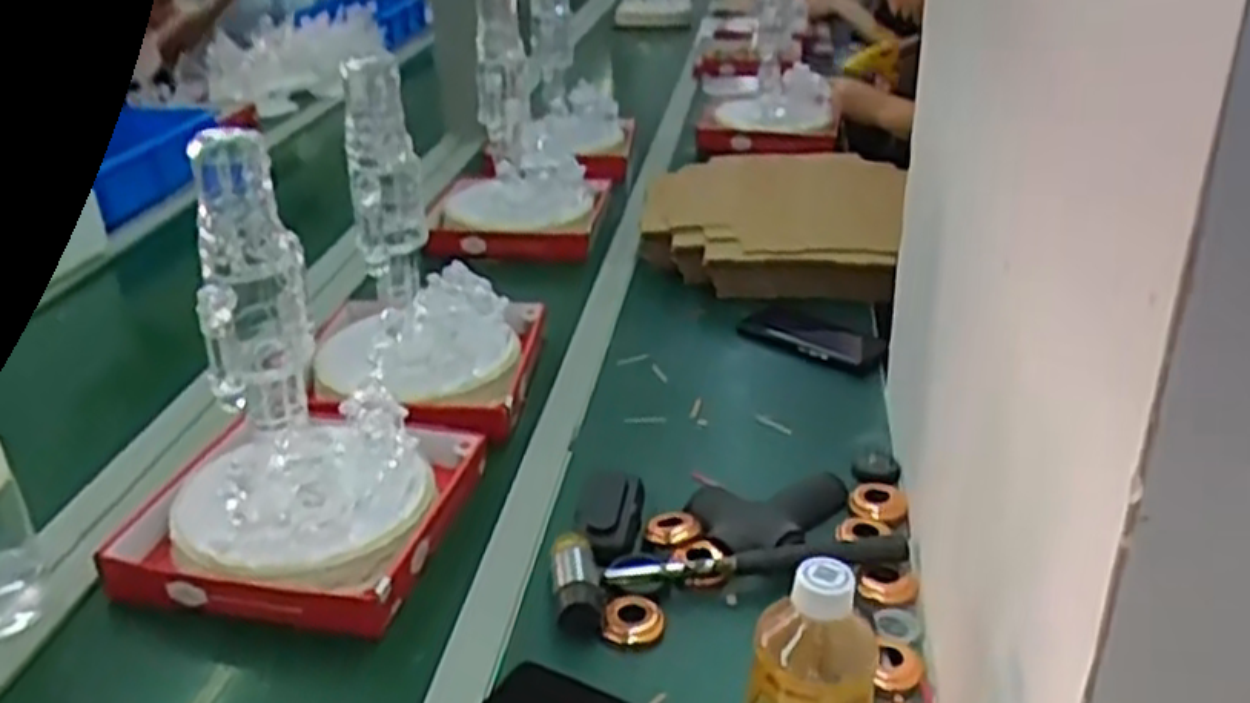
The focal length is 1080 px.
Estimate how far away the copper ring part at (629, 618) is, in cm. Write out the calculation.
Edges: (602, 621), (666, 621)
Actual size ≈ 4.6 cm
Apparent size = 666 - 602 = 64 px
Distance from the camera = focal length · actual size / apparent size = 1080 · 4.6 / 64 = 77.6 cm
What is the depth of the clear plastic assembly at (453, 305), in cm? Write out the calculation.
Edges: (381, 53), (350, 394)
Actual size ≈ 31.8 cm
Apparent size = √((381 - 350)² + (394 - 53)²) = 342 px
Distance from the camera = focal length · actual size / apparent size = 1080 · 31.8 / 342 = 100.4 cm
